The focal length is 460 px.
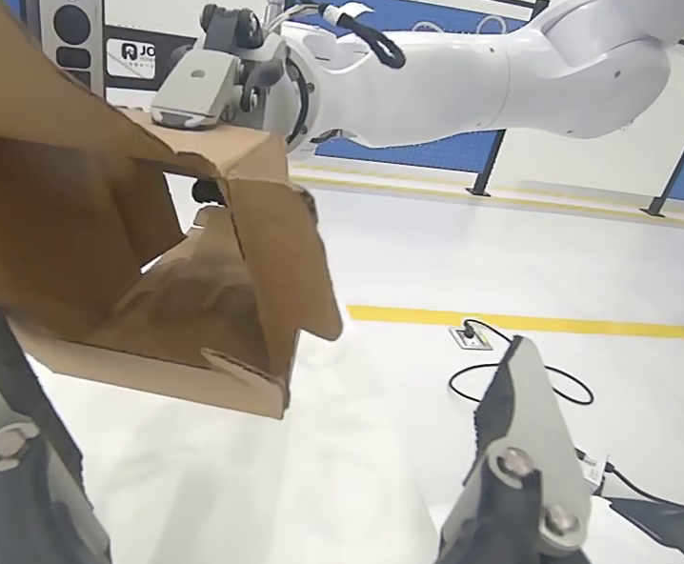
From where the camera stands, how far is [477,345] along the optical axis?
1.658 metres

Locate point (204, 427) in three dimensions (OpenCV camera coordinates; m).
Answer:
(-0.098, 0.104, 0.312)

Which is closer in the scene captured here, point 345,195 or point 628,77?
point 628,77

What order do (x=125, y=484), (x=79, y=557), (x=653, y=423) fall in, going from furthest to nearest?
1. (x=653, y=423)
2. (x=125, y=484)
3. (x=79, y=557)

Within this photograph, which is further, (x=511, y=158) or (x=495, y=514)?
(x=511, y=158)

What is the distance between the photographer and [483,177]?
340.5 centimetres

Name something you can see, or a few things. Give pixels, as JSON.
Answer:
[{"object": "carton", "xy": [71, 225]}]

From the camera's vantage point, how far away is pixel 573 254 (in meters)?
2.645

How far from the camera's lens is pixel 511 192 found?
359.5 centimetres

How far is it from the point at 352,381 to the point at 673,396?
1.661m

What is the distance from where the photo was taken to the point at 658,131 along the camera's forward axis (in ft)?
11.385

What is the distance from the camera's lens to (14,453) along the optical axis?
0.229 ft

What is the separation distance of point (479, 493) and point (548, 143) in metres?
3.873

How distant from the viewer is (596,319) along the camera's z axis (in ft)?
6.604

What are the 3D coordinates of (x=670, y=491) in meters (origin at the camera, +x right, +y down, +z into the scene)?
(0.844, 0.535, 1.212)

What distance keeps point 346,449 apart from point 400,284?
1668 millimetres

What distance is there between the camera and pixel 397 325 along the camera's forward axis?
5.552ft

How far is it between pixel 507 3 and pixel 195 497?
3.451m
